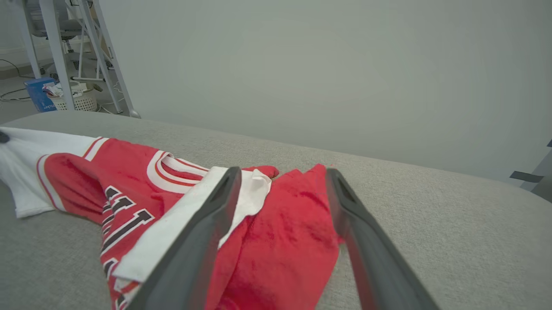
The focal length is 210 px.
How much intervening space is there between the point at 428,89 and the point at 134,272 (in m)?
0.562

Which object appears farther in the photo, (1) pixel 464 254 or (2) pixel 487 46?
(2) pixel 487 46

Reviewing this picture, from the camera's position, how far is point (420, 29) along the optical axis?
0.397 m

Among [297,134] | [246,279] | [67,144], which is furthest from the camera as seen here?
[297,134]

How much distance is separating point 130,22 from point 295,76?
0.500 m

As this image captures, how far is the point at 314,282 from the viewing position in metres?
0.165

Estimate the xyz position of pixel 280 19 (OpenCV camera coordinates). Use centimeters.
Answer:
(1.2, -29.5, 46.4)

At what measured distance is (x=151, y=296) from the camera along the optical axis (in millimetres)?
52

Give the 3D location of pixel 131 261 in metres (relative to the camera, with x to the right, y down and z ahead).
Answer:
(-0.095, 0.072, 0.138)

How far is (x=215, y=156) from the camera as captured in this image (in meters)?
0.324

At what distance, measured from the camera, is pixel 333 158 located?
35.2cm

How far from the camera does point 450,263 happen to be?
193mm

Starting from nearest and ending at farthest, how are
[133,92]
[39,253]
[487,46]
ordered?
[39,253]
[487,46]
[133,92]

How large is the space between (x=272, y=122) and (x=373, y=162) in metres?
0.317

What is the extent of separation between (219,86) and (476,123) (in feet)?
2.060

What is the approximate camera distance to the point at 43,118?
0.441m

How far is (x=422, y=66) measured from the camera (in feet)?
1.399

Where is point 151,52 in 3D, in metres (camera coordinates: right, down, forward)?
(-0.362, -0.297, 0.614)

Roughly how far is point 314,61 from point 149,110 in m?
0.592

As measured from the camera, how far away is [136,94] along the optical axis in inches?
28.47

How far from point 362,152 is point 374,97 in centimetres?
14.5

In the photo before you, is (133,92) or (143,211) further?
(133,92)

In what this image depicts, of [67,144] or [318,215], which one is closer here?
[318,215]
